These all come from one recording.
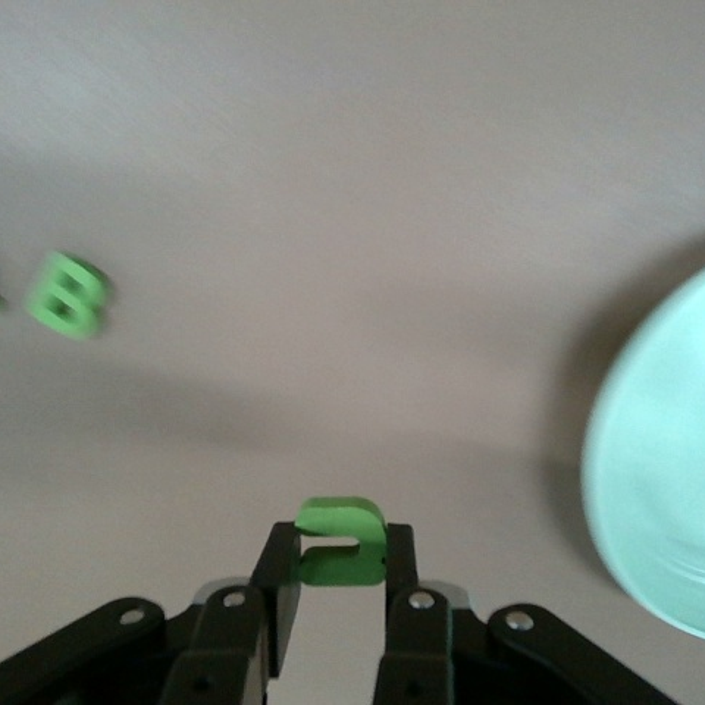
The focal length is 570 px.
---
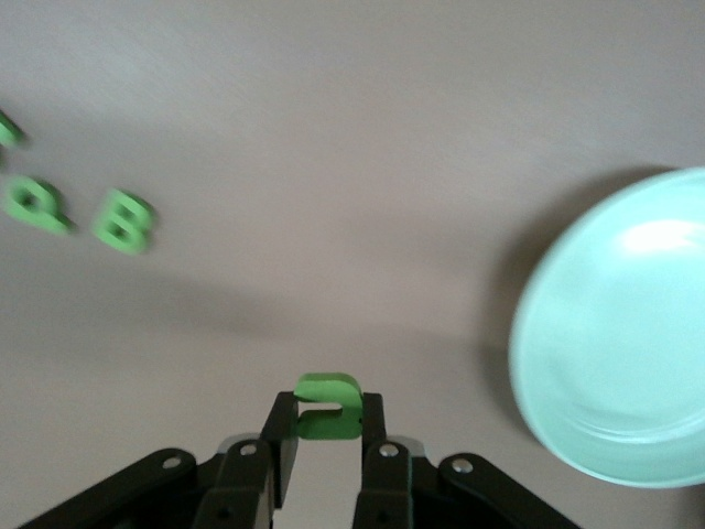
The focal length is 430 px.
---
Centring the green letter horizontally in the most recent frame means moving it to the right.
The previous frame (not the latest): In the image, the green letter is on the left.
